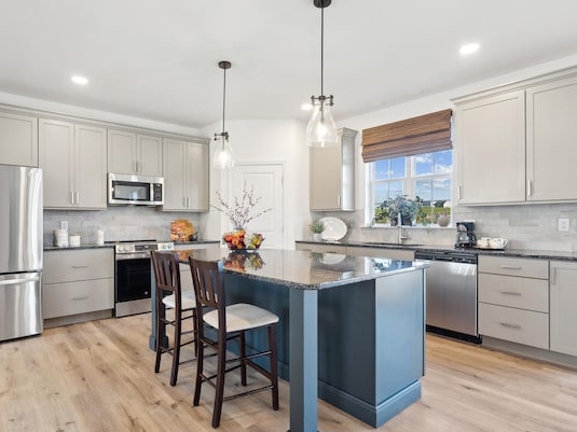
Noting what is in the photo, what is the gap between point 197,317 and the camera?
2.36 meters

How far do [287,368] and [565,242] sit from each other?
108 inches

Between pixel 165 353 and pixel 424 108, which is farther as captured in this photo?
pixel 424 108

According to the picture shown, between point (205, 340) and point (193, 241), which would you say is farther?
point (193, 241)

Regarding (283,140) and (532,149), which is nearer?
(532,149)

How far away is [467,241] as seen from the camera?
12.7ft

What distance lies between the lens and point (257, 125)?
5238 millimetres

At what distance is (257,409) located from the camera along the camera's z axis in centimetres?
225

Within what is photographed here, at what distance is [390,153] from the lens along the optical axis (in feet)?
15.3

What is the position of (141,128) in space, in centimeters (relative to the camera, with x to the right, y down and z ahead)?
(-200, -119, 485)

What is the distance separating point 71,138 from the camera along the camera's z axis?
4.24m

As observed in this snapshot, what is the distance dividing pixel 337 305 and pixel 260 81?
2585 millimetres

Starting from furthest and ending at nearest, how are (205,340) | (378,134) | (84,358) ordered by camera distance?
1. (378,134)
2. (84,358)
3. (205,340)

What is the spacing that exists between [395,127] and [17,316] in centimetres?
464

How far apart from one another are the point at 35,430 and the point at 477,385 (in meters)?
2.82

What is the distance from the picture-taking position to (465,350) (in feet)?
11.0

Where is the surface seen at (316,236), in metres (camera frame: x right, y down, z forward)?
(0.39, 0.29, 5.30)

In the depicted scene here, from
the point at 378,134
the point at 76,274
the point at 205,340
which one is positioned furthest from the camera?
the point at 378,134

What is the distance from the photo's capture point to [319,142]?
2.50m

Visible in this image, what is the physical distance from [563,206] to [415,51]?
193 centimetres

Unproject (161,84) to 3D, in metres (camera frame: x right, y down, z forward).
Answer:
(-1.38, -1.42, 3.86)

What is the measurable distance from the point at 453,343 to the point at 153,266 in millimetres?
2840

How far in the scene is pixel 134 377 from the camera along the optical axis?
2654mm
